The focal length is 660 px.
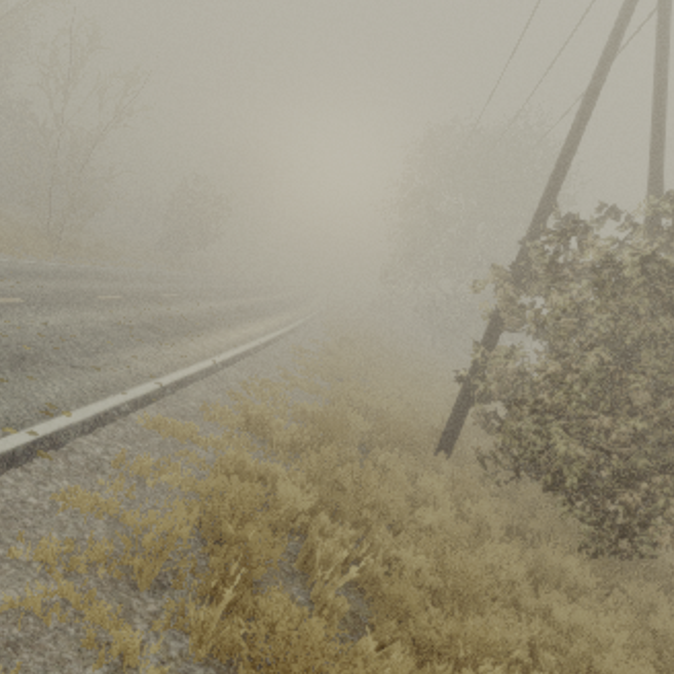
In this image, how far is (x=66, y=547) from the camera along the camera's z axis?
4787 millimetres

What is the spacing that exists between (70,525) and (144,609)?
115 cm

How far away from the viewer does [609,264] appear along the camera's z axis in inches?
376

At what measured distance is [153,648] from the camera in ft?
14.3

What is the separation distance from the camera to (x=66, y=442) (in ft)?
22.7

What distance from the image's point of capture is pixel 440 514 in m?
8.50

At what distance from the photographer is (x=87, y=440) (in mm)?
7210

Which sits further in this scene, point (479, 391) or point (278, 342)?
point (278, 342)

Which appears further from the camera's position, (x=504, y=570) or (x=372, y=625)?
(x=504, y=570)

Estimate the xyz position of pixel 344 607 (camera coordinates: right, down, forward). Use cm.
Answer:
(1, 215, 568)

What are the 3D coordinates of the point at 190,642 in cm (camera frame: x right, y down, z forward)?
(-101, 201, 455)

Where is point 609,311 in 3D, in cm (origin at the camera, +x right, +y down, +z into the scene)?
(349, -40, 923)

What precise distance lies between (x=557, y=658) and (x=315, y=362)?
45.5ft

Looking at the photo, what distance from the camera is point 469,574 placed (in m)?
6.69

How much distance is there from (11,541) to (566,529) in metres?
7.48

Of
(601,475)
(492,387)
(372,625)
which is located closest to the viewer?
(372,625)

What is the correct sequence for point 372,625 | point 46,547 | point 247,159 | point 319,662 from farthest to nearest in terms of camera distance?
point 247,159 > point 372,625 > point 46,547 > point 319,662

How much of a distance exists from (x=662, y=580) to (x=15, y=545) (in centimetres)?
844

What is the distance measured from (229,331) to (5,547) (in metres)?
13.6

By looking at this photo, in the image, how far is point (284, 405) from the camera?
40.2ft

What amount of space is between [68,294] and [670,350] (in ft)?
38.5
